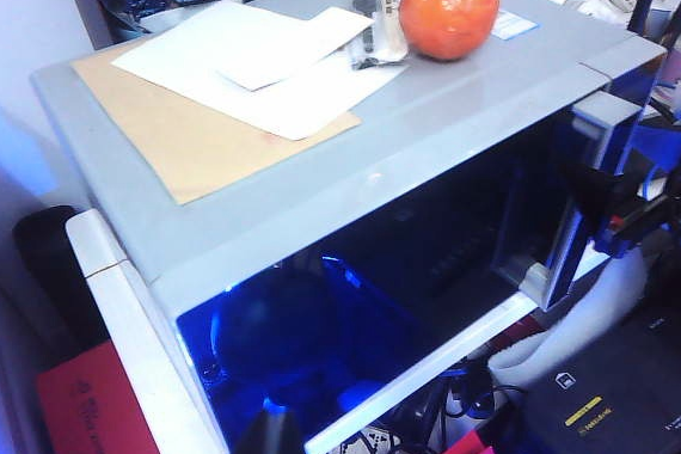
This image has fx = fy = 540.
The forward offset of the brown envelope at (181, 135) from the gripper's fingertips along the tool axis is 30 cm.
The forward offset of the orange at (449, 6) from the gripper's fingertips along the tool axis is 36 cm.
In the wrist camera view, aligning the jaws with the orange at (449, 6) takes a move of 10 cm right and 1 cm up.
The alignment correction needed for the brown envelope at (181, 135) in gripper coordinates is 10 cm left and 7 cm down.
